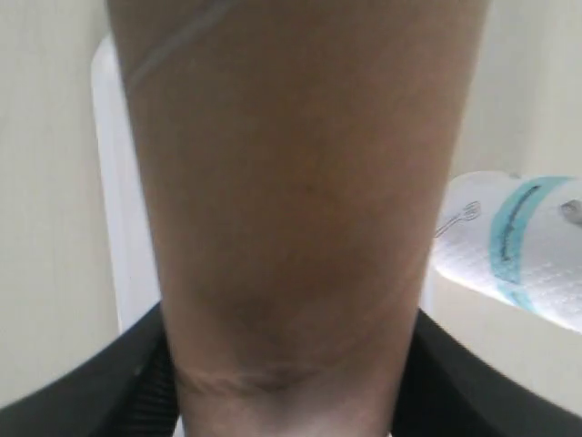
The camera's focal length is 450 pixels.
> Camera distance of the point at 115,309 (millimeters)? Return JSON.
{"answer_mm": 244}
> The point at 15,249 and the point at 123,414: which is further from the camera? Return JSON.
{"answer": "point at 15,249"}
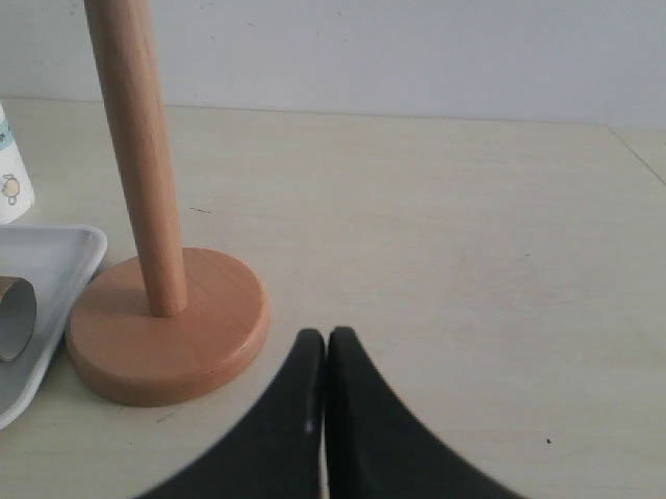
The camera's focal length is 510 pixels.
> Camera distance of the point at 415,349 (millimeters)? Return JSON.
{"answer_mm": 347}
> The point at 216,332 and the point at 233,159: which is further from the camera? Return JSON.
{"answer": "point at 233,159"}
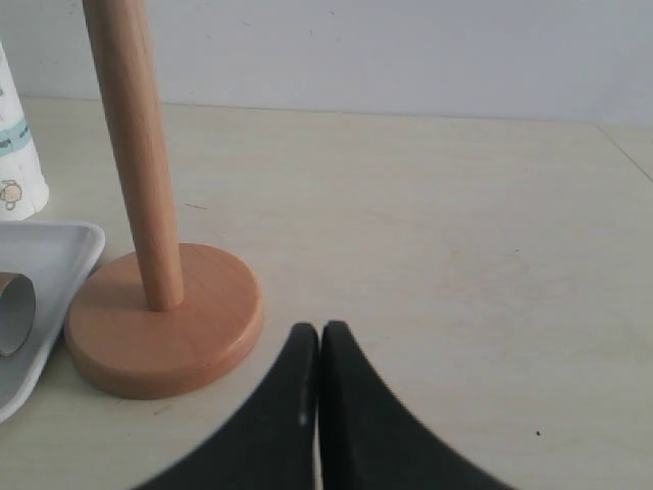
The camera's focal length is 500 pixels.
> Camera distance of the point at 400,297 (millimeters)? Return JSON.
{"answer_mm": 384}
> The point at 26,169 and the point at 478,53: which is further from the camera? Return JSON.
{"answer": "point at 478,53"}
